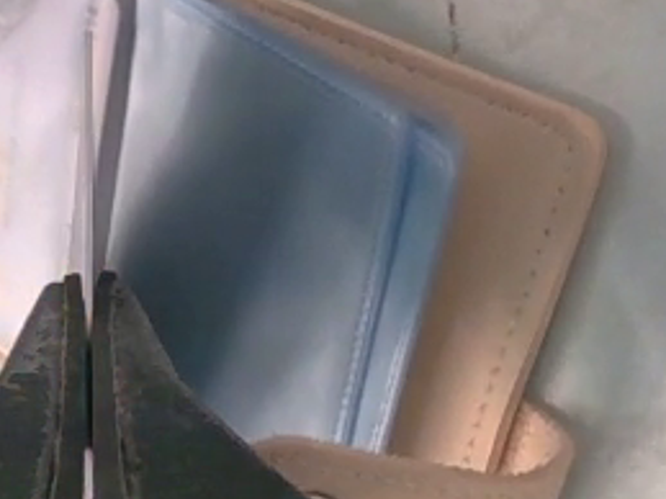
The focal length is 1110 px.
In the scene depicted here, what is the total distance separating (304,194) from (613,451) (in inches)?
2.13

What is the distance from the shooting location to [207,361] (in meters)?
0.189

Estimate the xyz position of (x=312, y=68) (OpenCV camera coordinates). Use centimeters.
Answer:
(-0.3, -2.6, 16.3)

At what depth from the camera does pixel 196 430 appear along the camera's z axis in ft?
0.312

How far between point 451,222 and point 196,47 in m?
0.052

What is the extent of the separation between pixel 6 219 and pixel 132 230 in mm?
39

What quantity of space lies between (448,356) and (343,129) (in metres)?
0.035

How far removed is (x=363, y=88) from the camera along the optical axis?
15.9 cm

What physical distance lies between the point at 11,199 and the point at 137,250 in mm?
37

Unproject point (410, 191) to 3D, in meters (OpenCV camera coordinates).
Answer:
(0.010, -0.008, 0.157)

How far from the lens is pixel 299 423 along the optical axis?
17.8 cm

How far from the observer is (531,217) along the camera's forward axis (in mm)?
151

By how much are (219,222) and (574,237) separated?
0.058 meters

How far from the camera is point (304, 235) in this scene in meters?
0.171

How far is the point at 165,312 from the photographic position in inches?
7.66

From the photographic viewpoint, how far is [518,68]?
148 mm

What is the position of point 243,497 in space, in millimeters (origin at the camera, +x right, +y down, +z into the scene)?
(-7, 18, 81)

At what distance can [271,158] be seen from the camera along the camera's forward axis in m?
0.172
